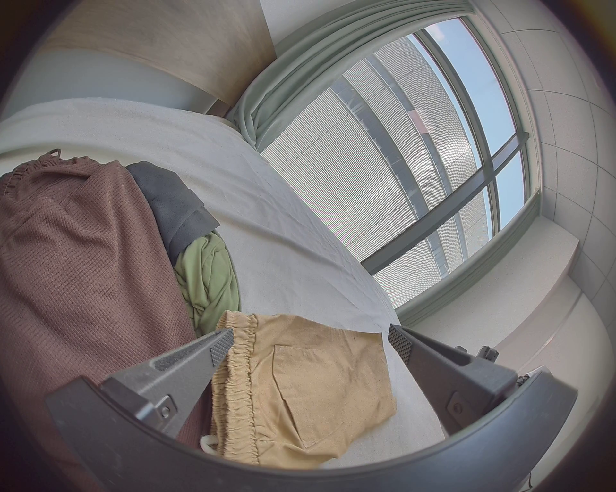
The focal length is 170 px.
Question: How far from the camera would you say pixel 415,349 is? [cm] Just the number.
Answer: 6.2

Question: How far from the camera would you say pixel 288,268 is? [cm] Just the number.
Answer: 38.3

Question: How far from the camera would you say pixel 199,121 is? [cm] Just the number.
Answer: 46.2

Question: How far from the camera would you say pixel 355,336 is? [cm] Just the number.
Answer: 37.2

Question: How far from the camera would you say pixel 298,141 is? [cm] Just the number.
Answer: 96.2

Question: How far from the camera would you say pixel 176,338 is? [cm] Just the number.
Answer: 10.5

